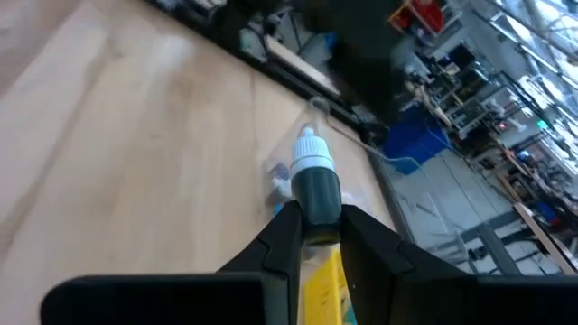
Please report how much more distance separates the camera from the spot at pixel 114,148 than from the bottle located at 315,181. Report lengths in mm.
Close to 151 millimeters.
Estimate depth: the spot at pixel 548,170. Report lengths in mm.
Somewhere near 3948 millimeters.
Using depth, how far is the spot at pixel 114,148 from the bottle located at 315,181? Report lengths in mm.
About 225 millimeters apart.
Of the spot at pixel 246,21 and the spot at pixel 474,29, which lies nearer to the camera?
The spot at pixel 246,21 is nearer.
